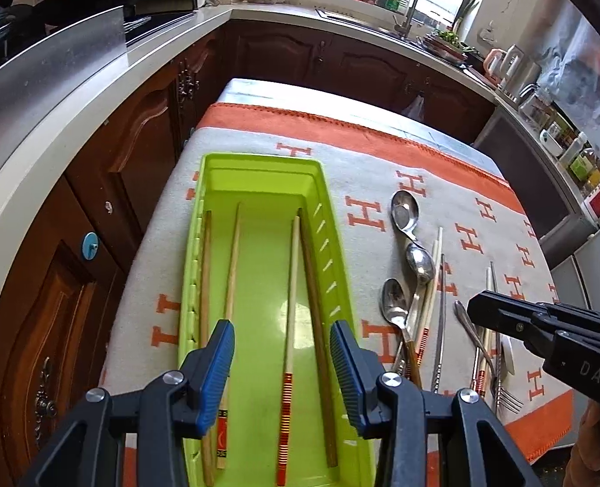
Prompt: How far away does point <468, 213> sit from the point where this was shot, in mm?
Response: 371 mm

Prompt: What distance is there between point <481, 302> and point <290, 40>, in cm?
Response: 95.5 cm

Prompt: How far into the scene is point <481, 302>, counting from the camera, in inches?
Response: 5.2 in

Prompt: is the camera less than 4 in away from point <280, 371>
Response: no

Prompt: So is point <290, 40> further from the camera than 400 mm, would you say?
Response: yes

